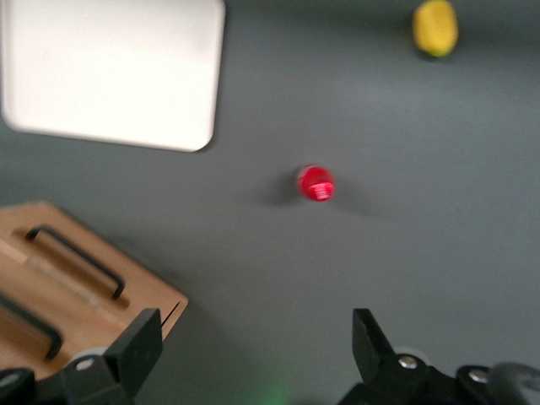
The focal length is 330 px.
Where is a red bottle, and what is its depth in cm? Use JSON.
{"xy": [315, 183], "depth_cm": 47.0}
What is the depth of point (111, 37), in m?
0.560
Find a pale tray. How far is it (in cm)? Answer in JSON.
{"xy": [110, 67], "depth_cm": 56.9}
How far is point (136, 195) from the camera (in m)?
0.610
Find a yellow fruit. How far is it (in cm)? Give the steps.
Pixel: (436, 27)
Edge pixels: (412, 29), (458, 29)
Apparent size = 458 - 412 = 46 px
Actual size ≈ 7.1 cm
Depth = focal length * actual size / apparent size = 330 * 7.1 / 46 = 50.9 cm
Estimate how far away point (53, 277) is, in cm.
46.5
